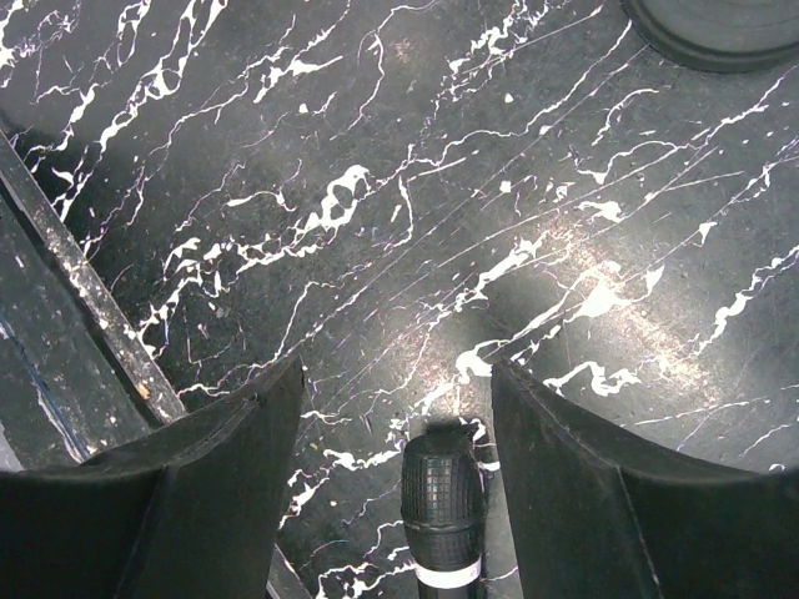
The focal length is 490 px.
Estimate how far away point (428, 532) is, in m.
0.247
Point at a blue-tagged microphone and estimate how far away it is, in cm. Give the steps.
Pixel: (442, 487)
Edge pixels: (402, 515), (485, 515)
Span in pixels = 485 - 402 = 83 px
Real span ≈ 4.3 cm
Distance from the camera = focal length * real span / span in pixels = 490 * 4.3 / 83 = 25.4 cm
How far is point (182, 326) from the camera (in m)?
0.337
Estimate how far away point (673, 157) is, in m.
0.249
